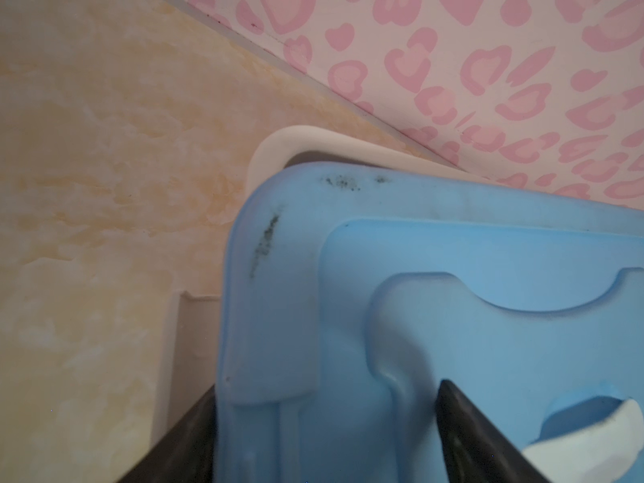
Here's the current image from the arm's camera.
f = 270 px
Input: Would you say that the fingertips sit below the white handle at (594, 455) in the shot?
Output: No.
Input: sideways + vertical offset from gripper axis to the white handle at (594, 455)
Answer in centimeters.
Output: The in-plane displacement from the gripper axis to the white handle at (594, 455) amounts to 12.2 centimeters right and 4.9 centimeters down.
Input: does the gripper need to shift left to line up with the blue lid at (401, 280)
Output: no
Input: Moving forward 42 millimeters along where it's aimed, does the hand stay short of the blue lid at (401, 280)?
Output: no
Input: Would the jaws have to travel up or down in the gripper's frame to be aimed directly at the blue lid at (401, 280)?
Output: To aim directly at the blue lid at (401, 280), the end effector must shift, in its own frame, up.
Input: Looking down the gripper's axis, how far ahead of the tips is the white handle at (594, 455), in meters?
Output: 0.006 meters in the pointing direction.
